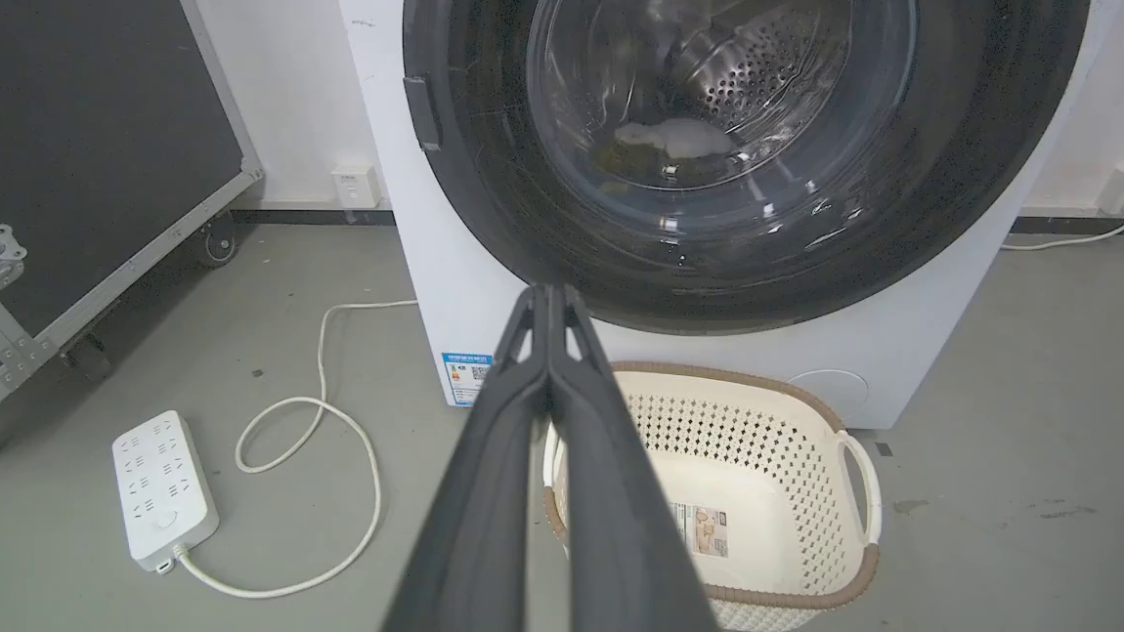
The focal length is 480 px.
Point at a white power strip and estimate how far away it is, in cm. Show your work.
Pixel: (165, 496)
Opposite edges: (122, 507), (204, 478)
Apparent size = √((204 − 122)² + (507 − 478)²) = 87 px
True size ≈ 11.0 cm
Depth = focal length × true size ÷ apparent size = 480 × 11.0 ÷ 87 = 60.7 cm
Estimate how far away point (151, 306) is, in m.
1.018
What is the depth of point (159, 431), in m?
0.708
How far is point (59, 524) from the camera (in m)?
0.621
